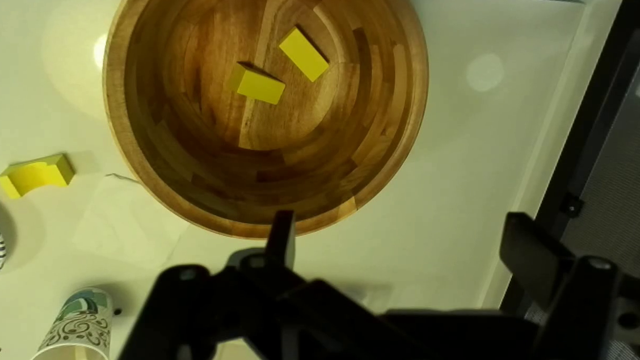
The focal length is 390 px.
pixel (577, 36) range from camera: 22.6 in
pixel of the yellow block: (260, 88)
